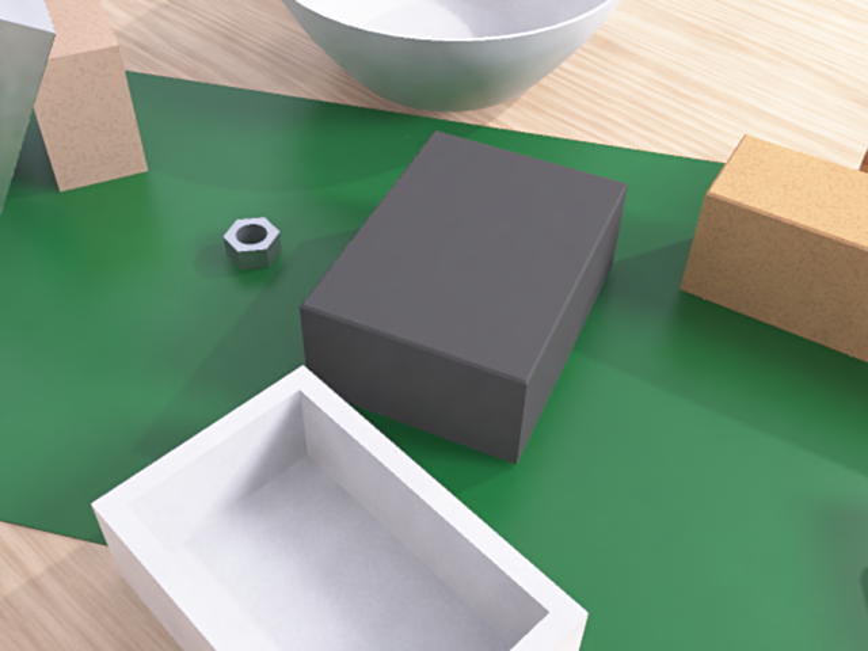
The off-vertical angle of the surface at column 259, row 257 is 1 deg.
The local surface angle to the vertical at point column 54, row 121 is 0 deg.
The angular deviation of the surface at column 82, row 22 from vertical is 90 deg.
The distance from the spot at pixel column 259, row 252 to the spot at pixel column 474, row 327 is 9.5 cm.
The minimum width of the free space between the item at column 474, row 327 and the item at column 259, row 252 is 3.8 cm.
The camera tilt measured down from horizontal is 46 deg.
